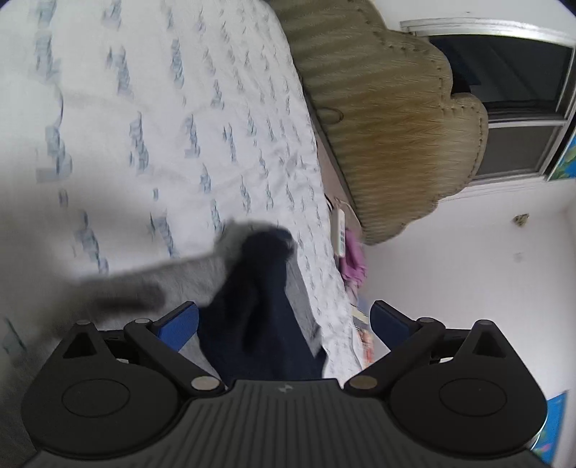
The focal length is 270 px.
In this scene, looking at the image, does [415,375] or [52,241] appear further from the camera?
[52,241]

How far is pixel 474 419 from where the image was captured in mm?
38

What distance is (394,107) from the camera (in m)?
0.856

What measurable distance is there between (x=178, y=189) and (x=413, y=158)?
120.5 centimetres

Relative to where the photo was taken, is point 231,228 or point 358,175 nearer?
point 231,228

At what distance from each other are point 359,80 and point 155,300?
893 millimetres

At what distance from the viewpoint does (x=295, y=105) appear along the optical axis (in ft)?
1.605

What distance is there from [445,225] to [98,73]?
2227 mm

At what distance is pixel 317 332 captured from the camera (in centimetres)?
45.3

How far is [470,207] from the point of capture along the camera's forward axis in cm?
159.1

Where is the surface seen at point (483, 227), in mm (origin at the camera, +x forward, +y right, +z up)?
(1845, 1693, 114)

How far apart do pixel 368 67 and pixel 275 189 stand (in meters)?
0.654

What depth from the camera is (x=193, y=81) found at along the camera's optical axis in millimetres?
212

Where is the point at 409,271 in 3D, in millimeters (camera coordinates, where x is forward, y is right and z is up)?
(2009, 1013, -243)

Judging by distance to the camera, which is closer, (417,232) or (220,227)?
(220,227)

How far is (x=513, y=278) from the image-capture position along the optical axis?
5.309 ft

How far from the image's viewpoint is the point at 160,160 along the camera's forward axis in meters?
0.172

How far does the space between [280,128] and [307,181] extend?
12.5 centimetres

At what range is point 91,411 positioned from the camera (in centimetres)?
4.0

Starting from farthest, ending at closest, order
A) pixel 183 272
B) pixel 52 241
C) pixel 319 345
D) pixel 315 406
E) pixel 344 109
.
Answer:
pixel 344 109 > pixel 319 345 > pixel 183 272 > pixel 52 241 > pixel 315 406

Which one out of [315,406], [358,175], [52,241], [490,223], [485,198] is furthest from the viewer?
[490,223]

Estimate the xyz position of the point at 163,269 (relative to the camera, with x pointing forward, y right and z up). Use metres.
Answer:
(0.166, -0.080, -0.019)

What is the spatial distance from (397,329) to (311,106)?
936mm
